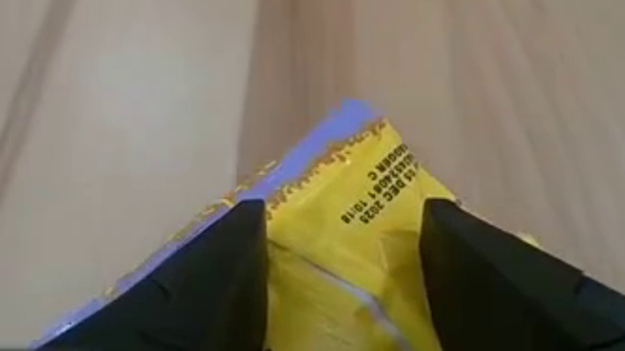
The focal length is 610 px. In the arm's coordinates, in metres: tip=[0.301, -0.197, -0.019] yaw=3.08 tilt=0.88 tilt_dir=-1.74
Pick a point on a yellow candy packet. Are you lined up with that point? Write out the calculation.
Yellow candy packet: at (336, 226)
Where the gripper would land if lowered straight down: (342, 234)
Gap right in the image ≈ -0.003 m
Gap up in the image ≈ -0.001 m
Image right, in the arm's axes = (cos(yaw), sin(yaw)) = (cos(3.08), sin(3.08)) = (-0.998, 0.062)
Image up, in the arm's axes = (-sin(yaw), cos(yaw)) = (-0.062, -0.998)
Move = gap right · image right + gap up · image up = -0.003 · (-0.998, 0.062) + (-0.001) · (-0.062, -0.998) = (0.003, 0.001) m
Target = tip + move = (0.301, -0.197) + (0.003, 0.001) = (0.304, -0.196) m
Distance to move = √(0.003² + 0.001²) = 0.003 m
Lined up (within 0.02 m)? 0.003 < 0.02, so yes
